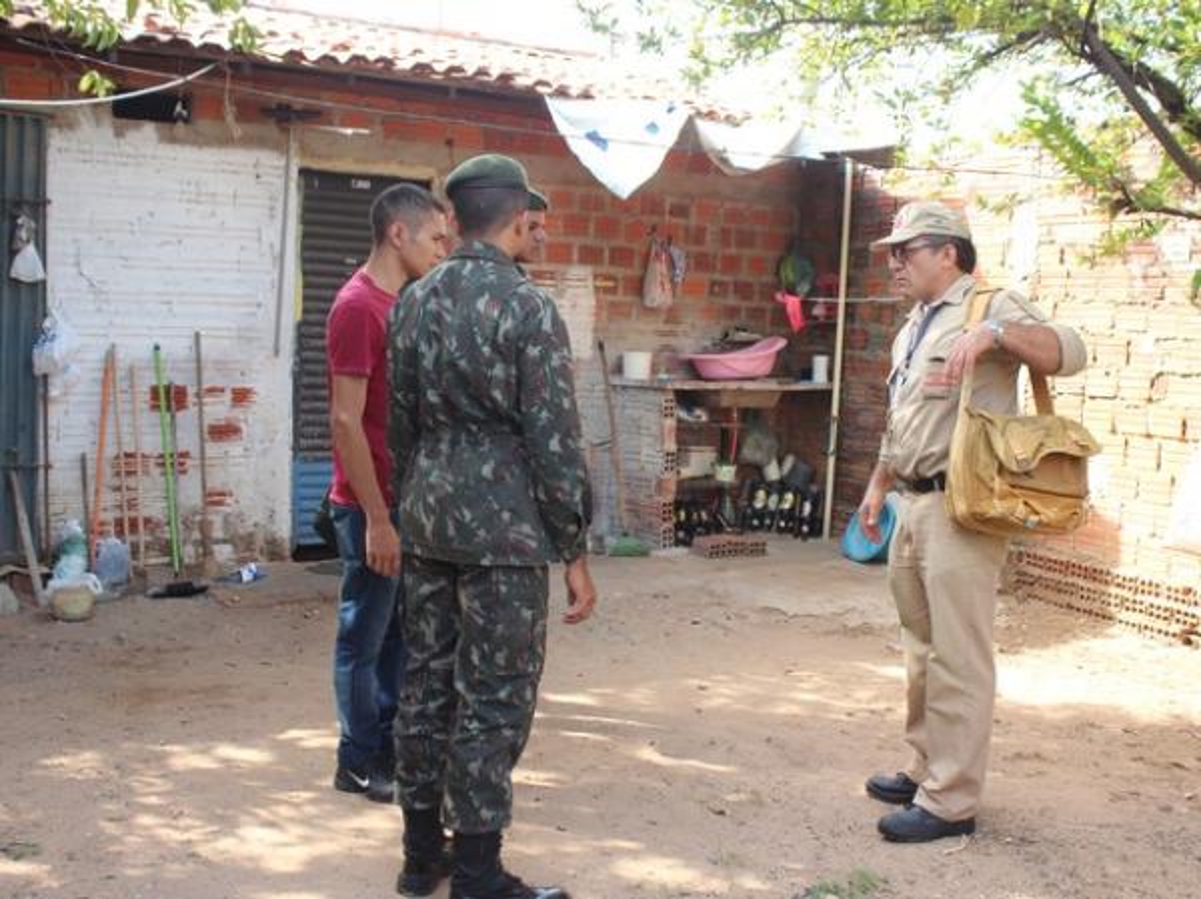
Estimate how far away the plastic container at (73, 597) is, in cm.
616.4
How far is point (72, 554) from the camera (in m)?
6.68
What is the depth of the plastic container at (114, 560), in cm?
678.5
